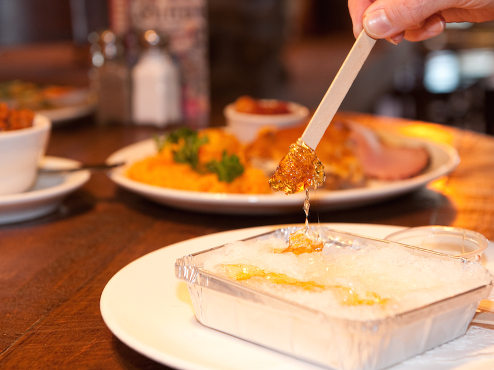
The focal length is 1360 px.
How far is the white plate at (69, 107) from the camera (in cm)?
111.1
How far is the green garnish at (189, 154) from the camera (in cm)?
87.0
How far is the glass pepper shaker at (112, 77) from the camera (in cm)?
109.3
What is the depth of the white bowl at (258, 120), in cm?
101.4
